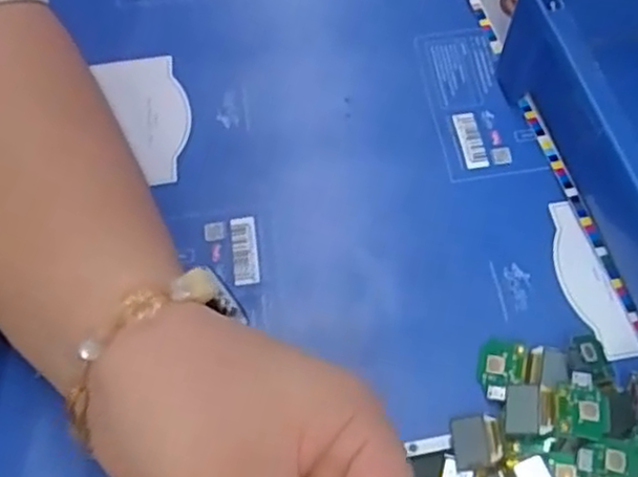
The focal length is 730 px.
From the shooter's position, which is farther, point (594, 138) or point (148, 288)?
point (594, 138)

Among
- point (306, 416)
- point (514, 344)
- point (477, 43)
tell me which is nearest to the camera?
point (306, 416)

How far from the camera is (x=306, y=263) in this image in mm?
331

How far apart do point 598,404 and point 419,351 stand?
75 millimetres

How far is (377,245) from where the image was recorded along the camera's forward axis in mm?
335

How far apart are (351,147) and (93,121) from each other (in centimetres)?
12.1

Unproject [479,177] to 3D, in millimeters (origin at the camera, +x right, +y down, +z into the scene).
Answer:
(78, -29, 344)

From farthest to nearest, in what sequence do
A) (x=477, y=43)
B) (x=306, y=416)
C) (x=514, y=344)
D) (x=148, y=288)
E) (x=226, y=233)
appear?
(x=477, y=43), (x=226, y=233), (x=514, y=344), (x=148, y=288), (x=306, y=416)

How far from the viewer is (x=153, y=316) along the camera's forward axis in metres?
0.242

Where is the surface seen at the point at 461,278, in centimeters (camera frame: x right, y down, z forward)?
(6.3, 1.7, 32.1)

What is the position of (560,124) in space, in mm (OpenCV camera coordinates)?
(121, -57, 351)

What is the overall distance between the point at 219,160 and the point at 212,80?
1.94 inches

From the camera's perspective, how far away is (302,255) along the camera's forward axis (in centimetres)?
33.4

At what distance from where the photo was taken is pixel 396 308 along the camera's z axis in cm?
32.0

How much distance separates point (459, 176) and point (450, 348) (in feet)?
0.280

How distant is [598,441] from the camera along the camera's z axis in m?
0.270

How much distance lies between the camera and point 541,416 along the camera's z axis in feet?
0.914

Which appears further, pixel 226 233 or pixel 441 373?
pixel 226 233

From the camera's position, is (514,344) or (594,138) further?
(594,138)

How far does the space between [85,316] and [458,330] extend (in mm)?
150

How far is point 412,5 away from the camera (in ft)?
1.280

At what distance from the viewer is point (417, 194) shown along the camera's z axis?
0.345 m

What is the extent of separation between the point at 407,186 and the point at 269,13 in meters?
0.132
